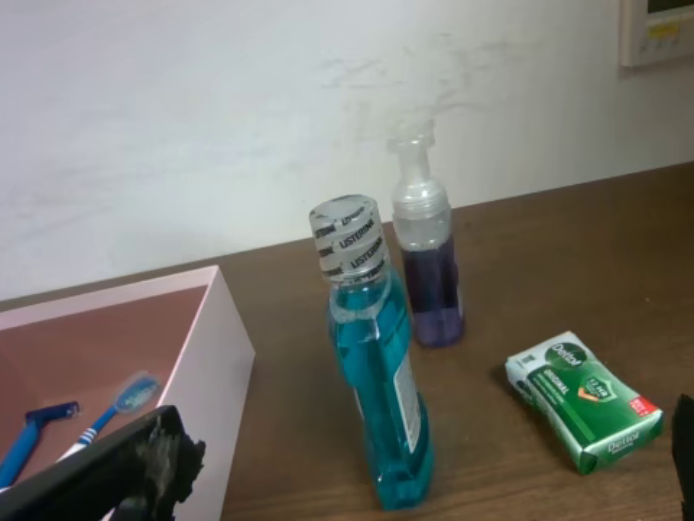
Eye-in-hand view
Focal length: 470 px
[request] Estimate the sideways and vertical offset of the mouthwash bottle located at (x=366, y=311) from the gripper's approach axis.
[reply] Left by 0.8 inches / down by 1.5 inches.
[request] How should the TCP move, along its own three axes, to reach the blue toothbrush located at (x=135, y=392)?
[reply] Left by 9.1 inches / down by 7.6 inches / forward by 9.2 inches.
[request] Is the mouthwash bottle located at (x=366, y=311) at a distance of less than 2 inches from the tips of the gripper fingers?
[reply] No.
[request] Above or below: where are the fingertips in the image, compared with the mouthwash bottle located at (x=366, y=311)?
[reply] Below.
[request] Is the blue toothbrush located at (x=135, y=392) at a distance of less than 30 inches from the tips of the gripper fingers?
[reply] Yes.
